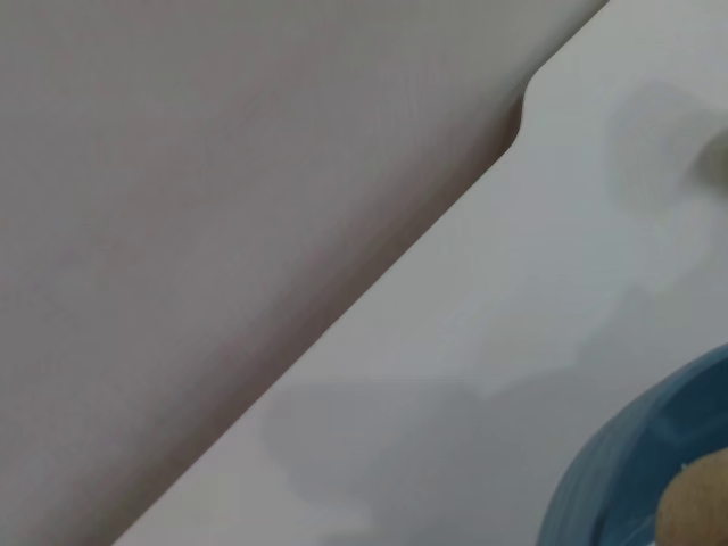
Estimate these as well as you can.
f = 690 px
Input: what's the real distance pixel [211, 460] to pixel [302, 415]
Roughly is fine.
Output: 5 cm.
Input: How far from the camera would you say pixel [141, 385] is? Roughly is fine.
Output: 33 cm.
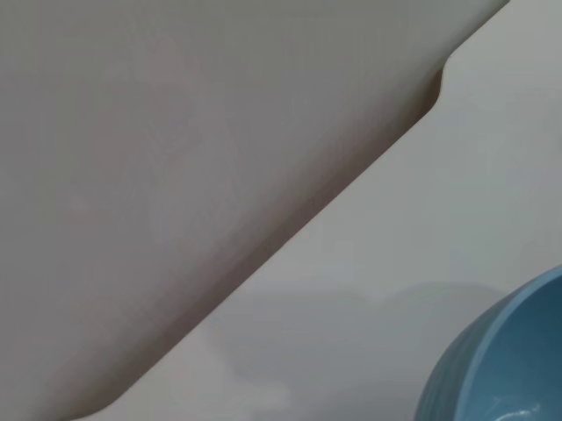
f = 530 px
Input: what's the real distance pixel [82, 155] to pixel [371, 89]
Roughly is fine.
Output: 23 cm.
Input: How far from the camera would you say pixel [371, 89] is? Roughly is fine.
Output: 40 cm.
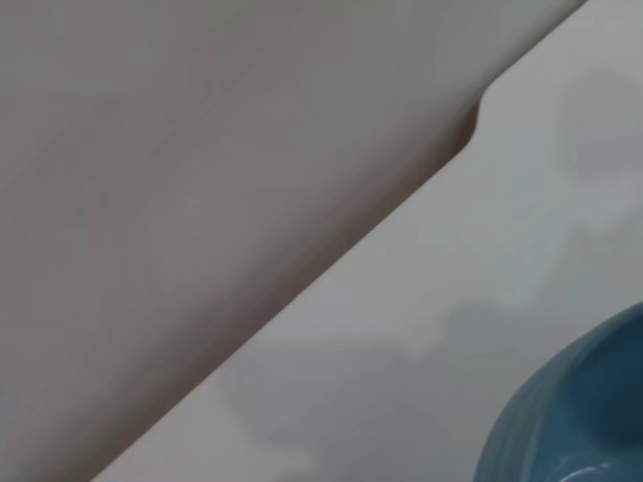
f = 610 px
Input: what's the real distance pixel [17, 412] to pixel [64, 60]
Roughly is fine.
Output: 18 cm.
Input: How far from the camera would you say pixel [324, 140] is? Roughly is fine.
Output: 35 cm.
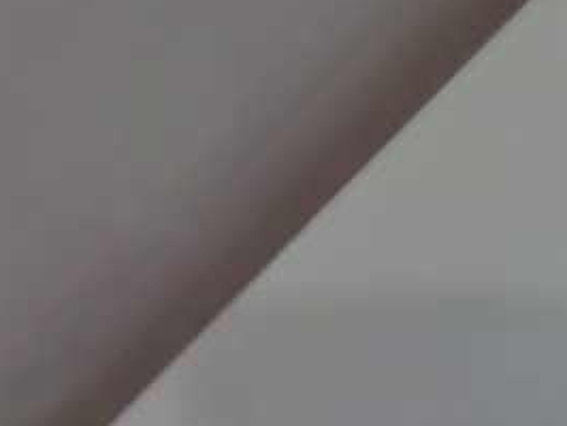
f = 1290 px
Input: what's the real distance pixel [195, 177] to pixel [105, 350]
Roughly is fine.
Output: 6 cm.
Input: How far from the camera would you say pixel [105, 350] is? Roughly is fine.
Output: 39 cm.
